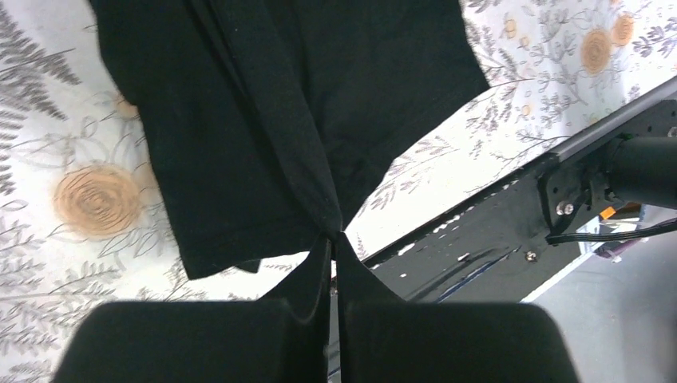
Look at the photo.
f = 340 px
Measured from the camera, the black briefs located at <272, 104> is 7.9 inches away.
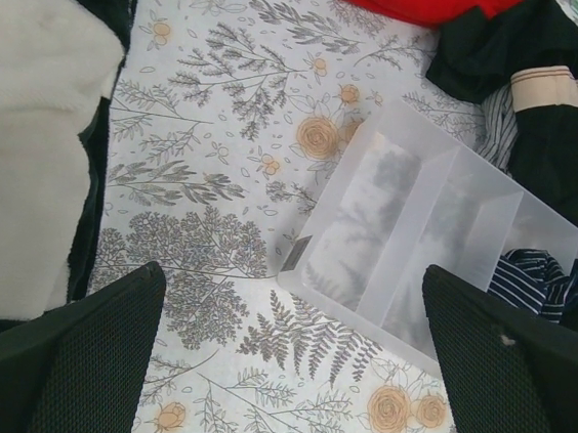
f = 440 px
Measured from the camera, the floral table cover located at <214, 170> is 13.9 inches away.
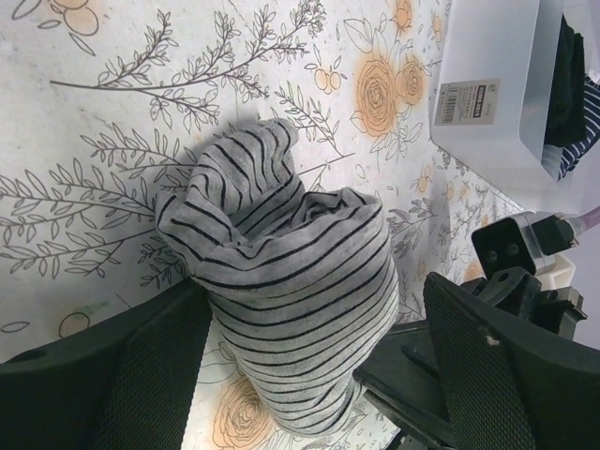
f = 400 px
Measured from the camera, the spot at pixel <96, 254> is 4.9 inches away.
